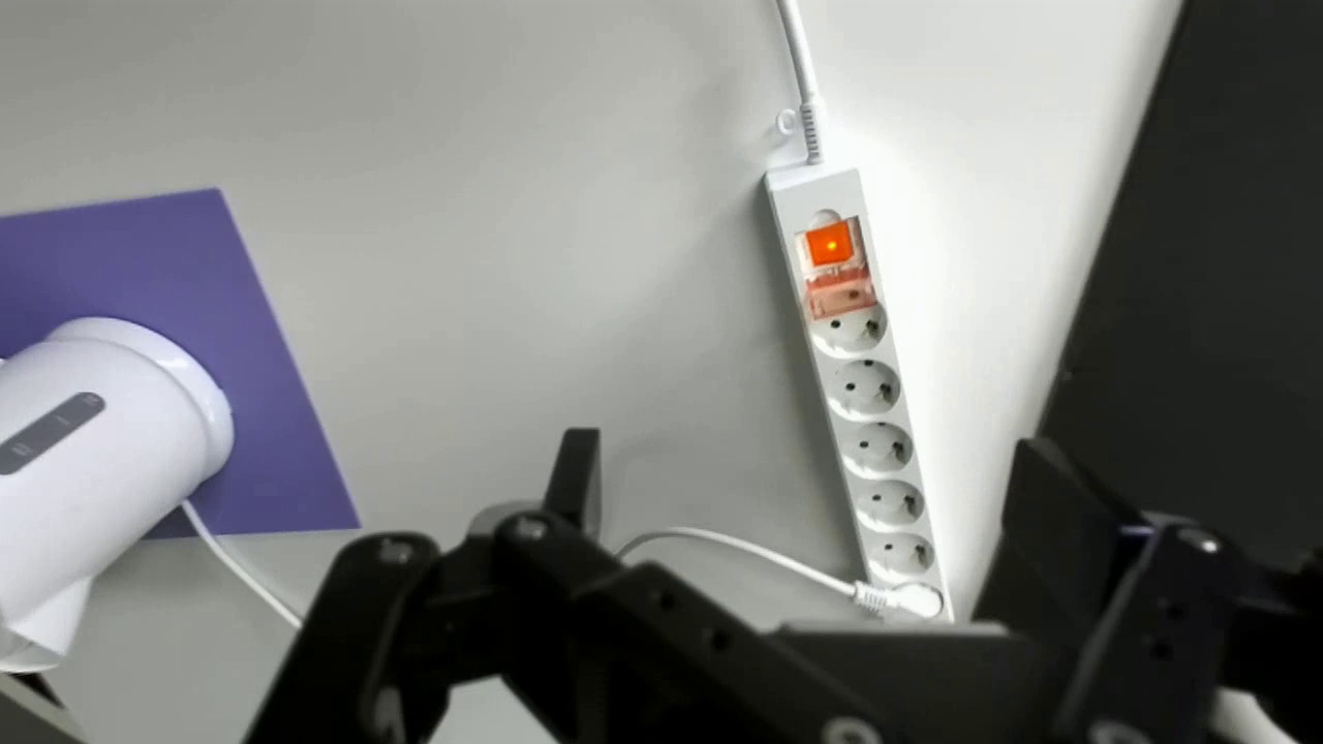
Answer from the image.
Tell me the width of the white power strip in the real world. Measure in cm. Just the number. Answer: 4.7
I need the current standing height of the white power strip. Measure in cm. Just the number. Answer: 5.1
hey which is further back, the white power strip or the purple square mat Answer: purple square mat
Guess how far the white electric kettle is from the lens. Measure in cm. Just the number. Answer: 44.1
